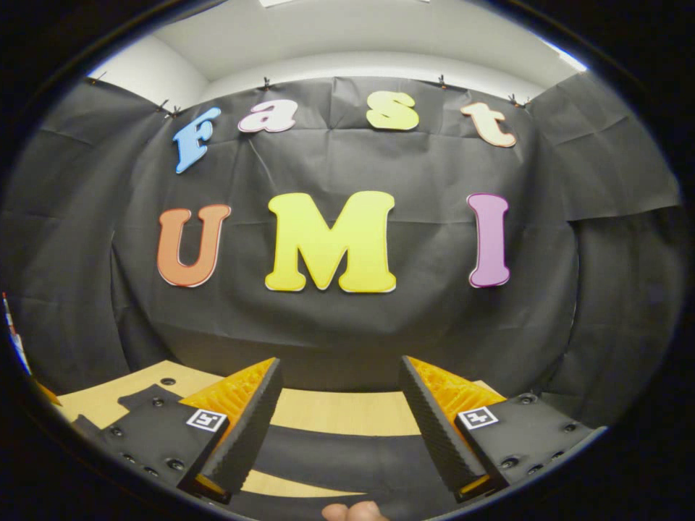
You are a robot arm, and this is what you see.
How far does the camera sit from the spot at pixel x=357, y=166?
73.4 centimeters
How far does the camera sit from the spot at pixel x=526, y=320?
61.9 centimeters
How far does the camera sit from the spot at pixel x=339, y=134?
77.9 centimeters
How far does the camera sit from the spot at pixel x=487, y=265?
64.3 centimeters
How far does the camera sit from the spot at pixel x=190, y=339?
58.1 centimeters
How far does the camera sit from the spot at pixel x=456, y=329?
63.6 centimeters
